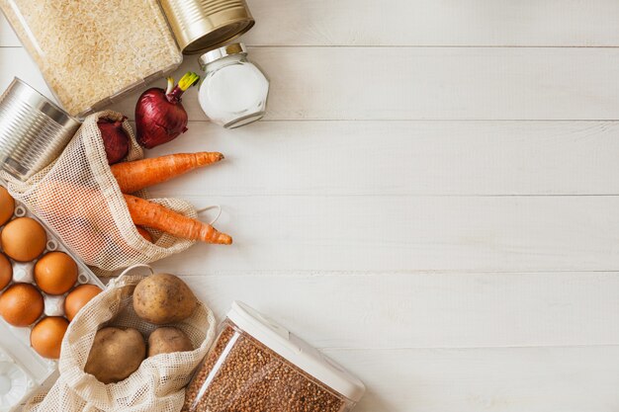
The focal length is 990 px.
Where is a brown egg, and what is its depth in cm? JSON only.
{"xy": [55, 273], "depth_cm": 95.2}
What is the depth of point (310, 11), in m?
1.03
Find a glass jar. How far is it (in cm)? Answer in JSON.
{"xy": [232, 87], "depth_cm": 98.1}
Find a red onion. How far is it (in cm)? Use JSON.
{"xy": [162, 113], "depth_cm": 97.9}
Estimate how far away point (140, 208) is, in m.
0.98
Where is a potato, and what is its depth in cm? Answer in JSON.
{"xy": [163, 299], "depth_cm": 95.6}
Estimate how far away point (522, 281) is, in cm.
104.3
